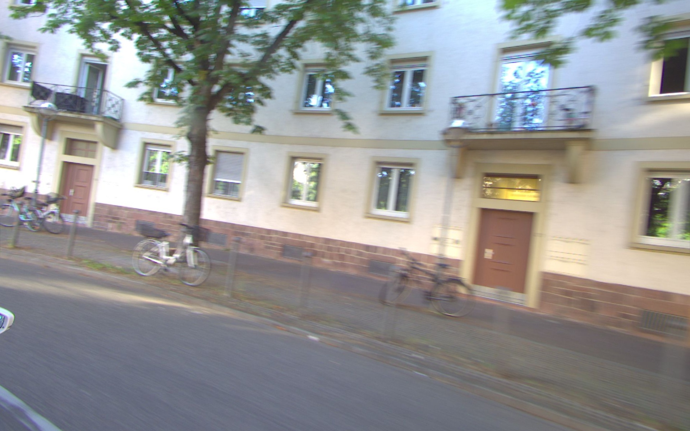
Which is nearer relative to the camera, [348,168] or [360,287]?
[360,287]

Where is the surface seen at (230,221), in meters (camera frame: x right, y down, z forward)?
(-4.05, -0.12, 12.35)

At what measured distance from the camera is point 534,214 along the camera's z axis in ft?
28.7

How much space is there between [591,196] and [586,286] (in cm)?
194

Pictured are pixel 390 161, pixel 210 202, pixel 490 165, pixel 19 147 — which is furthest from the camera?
pixel 19 147

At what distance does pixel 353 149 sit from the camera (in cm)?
1092

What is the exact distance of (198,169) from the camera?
28.4 ft

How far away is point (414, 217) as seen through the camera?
1000cm

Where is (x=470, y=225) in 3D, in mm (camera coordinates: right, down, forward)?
(3250, 9, 9291)

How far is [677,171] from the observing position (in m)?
7.27

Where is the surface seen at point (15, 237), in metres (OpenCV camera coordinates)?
(-8.70, 0.32, 9.34)

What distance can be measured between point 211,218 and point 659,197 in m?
14.6

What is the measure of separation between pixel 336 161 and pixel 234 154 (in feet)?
13.0

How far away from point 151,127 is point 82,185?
3.66 meters

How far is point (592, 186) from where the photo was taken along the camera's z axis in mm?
7985

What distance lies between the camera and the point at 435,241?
9.71 metres

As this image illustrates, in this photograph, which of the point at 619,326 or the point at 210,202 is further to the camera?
the point at 210,202

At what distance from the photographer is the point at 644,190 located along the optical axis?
760 centimetres

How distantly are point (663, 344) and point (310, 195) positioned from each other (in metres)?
9.57

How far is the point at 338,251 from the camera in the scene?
429 inches

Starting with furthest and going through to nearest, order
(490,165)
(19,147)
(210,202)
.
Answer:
(19,147)
(210,202)
(490,165)

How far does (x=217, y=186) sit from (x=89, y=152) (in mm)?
6054
